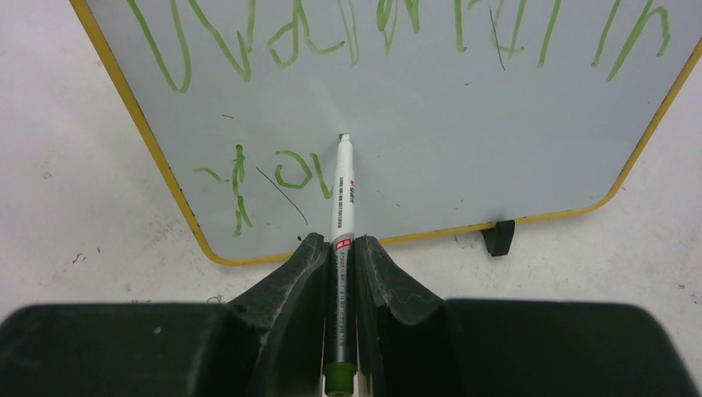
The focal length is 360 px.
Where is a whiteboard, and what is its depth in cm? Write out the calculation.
Pixel: (496, 97)
Edge pixels: (141, 132), (650, 132)
Span in the image = 650 − 141 = 509 px
True span ≈ 30.2 cm
Distance from the camera = focal length × true span / span in the image = 360 × 30.2 / 509 = 21.4 cm
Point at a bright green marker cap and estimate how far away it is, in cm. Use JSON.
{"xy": [339, 371], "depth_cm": 9.8}
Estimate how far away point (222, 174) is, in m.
0.203
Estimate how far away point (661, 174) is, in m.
0.311
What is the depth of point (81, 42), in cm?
35.2
